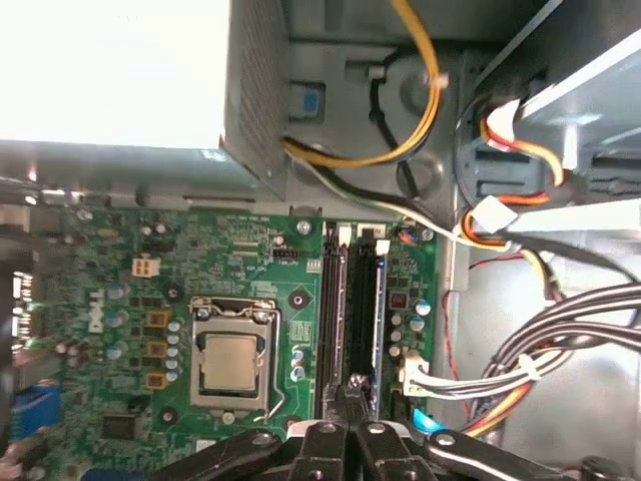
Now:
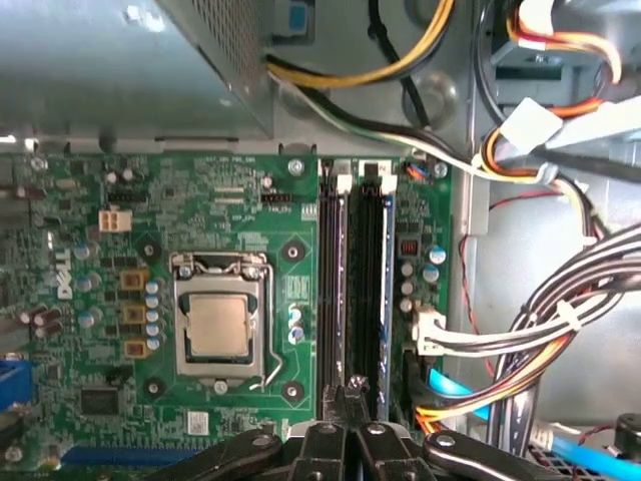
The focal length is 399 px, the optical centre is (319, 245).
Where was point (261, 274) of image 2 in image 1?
[270, 318]
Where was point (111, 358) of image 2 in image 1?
[132, 387]
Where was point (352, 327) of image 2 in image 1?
[347, 367]
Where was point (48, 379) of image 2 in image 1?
[73, 404]
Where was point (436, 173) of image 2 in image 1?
[423, 237]
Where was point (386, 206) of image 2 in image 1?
[379, 266]
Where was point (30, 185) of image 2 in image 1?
[75, 233]
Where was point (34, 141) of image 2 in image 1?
[80, 195]
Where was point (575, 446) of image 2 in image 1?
out of view
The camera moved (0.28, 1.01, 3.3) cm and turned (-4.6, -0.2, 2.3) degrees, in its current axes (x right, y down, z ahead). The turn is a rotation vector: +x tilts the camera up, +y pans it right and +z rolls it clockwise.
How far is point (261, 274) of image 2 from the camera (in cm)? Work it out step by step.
Same point in image 1: (270, 318)
Lens distortion: small
Corrected for the turn = (270, 318) rotated by (4.6, 0.2, -2.3) degrees = (274, 287)
Shift in x = 274 - 261 = 13 px
Pixels from centre = 274 - 319 = -45 px
Depth = (focal length * move right - pixels from centre * move ahead) / shift = (399 * 0.28 - (-45) * 3.3) / 13 = (111.72 - (-148.5)) / 13 = 260.22 / 13 = 20.0 cm
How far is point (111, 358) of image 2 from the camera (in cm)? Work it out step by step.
Same point in image 1: (132, 387)
Lens distortion: small
Corrected for the turn = (132, 387) rotated by (4.6, 0.2, -2.3) degrees = (143, 359)
Shift in x = 143 - 111 = 32 px
Pixels from centre = 143 - 319 = -176 px
Depth = (focal length * move right - pixels from centre * move ahead) / shift = (399 * 0.28 - (-176) * 3.3) / 32 = (111.72 - (-580.8)) / 32 = 692.52 / 32 = 21.6 cm
